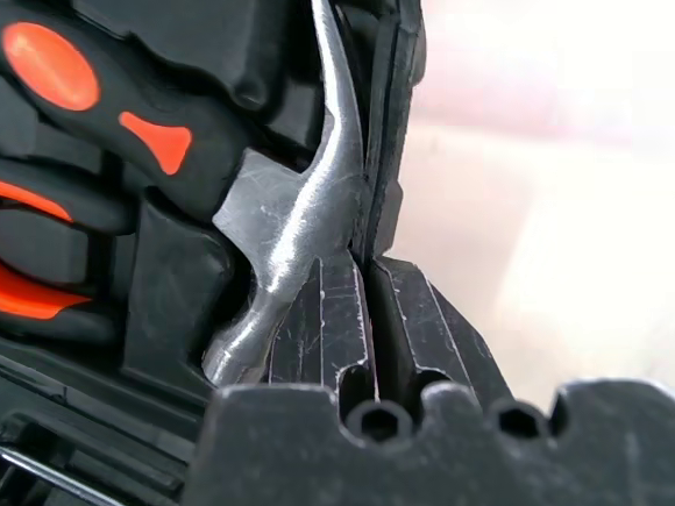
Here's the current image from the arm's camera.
The distance between the lens and the spot at column 58, row 357 is 0.155 m.
The distance between the lens and the spot at column 198, row 339 is 0.127 m.
The distance between the lens and the spot at column 347, row 249 is 0.111 m.
The distance between the lens and the spot at column 352, row 11 is 0.102 m.
The distance between the lens and the spot at column 567, row 207 is 0.178 m.
The distance between the lens and the spot at column 251, row 105 is 0.110 m.
